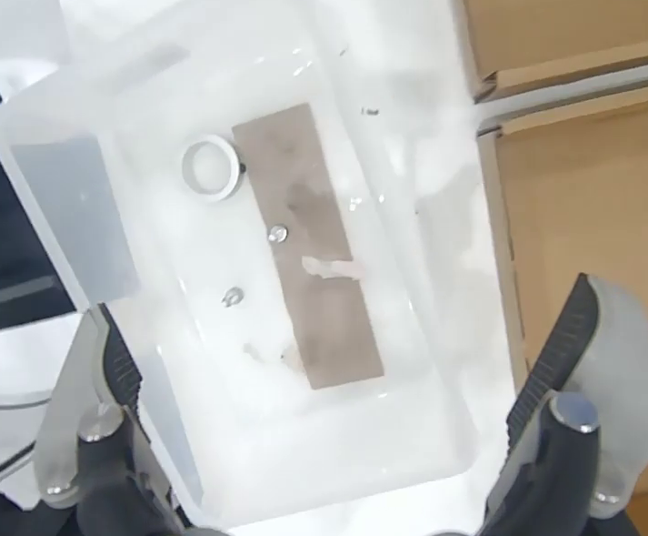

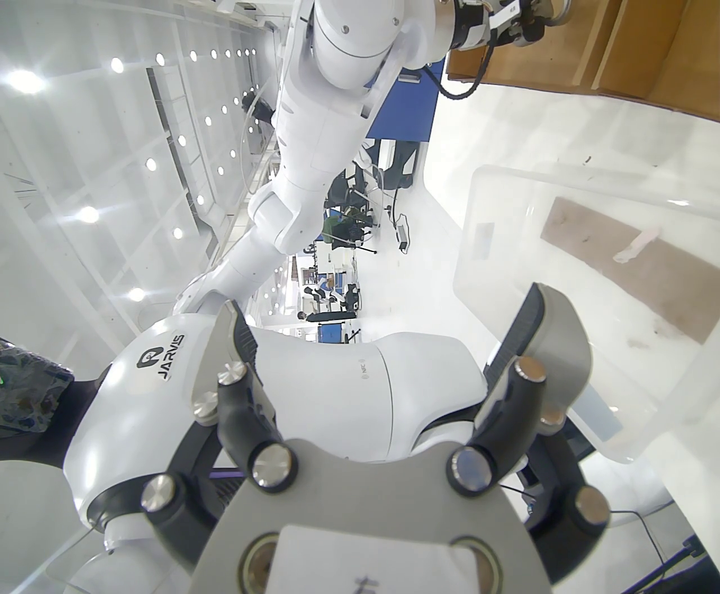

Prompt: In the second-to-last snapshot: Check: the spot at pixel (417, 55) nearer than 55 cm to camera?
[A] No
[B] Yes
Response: B

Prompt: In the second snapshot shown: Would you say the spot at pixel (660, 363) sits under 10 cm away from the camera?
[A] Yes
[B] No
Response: B

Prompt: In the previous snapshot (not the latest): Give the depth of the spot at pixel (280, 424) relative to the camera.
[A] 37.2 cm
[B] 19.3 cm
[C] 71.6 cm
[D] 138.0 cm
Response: A

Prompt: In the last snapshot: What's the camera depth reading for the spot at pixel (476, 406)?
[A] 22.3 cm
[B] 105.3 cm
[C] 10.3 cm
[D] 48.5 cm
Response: D

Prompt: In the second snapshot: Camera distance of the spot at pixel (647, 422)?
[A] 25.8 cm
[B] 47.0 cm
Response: A

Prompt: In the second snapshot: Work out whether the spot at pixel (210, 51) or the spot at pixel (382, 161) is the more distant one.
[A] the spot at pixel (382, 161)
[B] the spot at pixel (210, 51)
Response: B

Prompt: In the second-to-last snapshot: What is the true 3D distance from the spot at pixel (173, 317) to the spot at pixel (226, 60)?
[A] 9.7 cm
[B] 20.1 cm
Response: B

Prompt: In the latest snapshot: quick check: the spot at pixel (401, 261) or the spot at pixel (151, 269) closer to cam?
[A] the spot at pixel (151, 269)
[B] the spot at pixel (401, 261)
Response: B

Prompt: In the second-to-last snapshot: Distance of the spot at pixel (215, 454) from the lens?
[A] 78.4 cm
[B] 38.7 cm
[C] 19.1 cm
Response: B

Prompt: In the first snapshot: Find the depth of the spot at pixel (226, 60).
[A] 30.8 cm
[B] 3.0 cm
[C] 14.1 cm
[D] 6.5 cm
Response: A

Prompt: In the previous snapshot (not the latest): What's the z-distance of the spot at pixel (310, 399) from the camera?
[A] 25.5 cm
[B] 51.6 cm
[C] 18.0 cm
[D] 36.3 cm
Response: D

